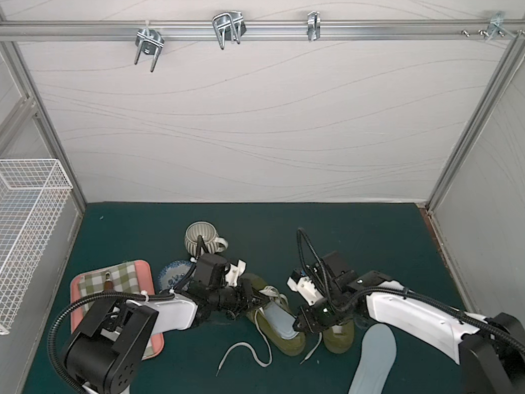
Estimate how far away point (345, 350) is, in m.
0.894
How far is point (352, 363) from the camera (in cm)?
89.2
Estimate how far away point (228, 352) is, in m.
0.907
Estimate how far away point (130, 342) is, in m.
0.503
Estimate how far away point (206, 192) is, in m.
1.227
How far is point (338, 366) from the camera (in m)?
0.895
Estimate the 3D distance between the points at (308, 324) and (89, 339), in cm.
43.9
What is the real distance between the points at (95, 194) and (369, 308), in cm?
97.0
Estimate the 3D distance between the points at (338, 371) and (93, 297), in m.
0.614
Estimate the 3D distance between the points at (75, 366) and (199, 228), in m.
0.657
